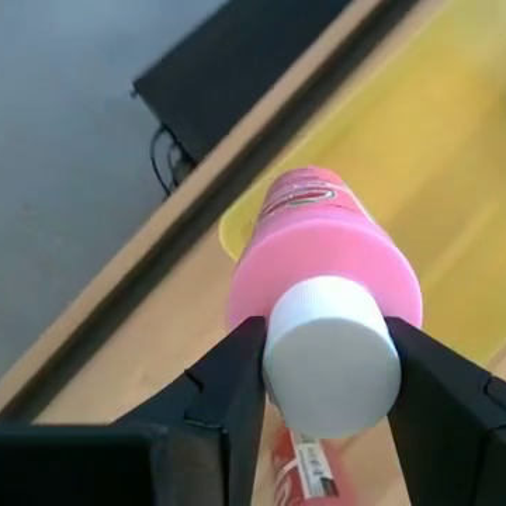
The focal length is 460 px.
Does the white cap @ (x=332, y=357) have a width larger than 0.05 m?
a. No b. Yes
a
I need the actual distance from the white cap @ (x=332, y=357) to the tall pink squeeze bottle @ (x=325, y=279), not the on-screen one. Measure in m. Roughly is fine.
0.02 m
